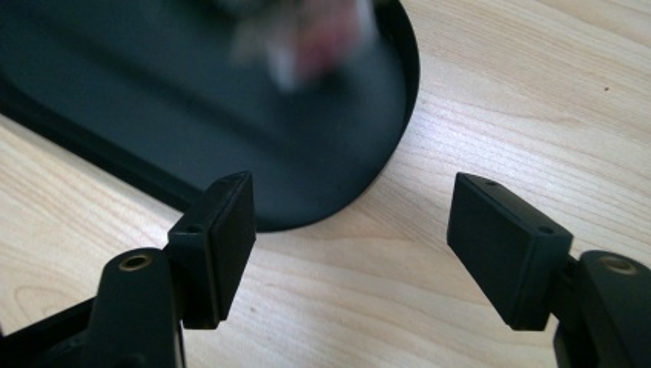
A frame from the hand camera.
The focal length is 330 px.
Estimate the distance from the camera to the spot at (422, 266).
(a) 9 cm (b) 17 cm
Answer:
(b) 17 cm
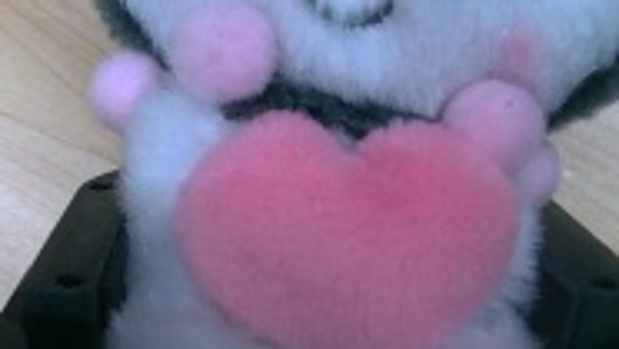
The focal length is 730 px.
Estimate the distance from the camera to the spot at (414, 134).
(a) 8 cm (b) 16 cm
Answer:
(a) 8 cm
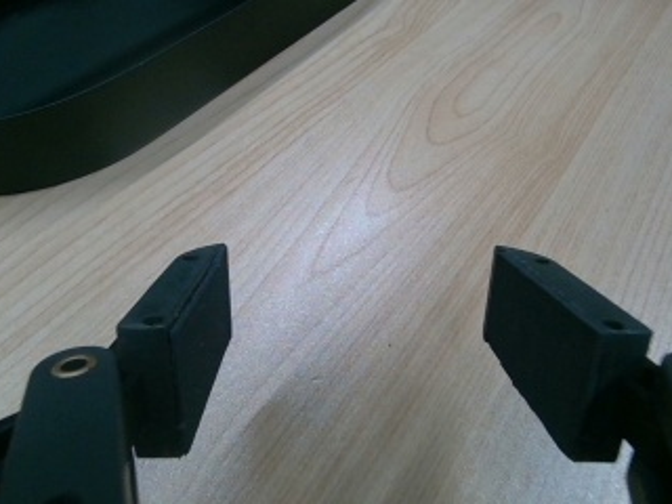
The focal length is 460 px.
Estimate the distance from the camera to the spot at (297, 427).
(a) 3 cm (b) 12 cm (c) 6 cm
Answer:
(b) 12 cm
